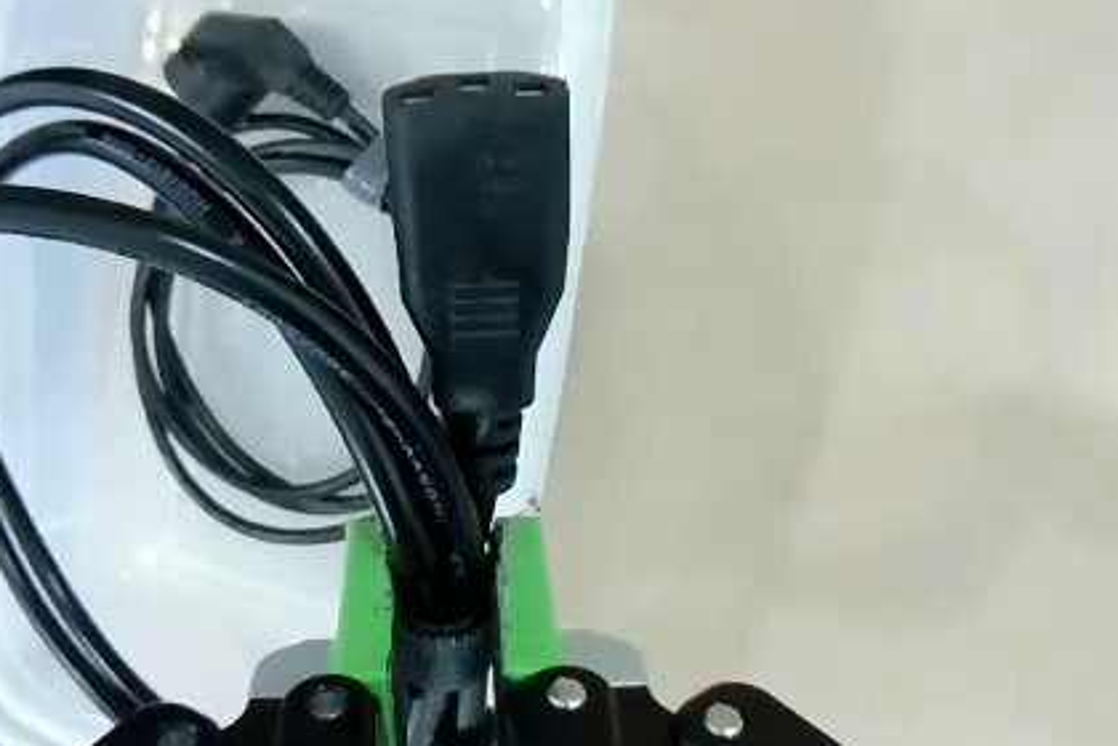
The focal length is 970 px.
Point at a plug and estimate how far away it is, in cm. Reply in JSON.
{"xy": [475, 142], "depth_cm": 11.5}
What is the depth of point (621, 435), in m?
0.352
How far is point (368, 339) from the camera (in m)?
0.128
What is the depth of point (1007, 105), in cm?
28.6
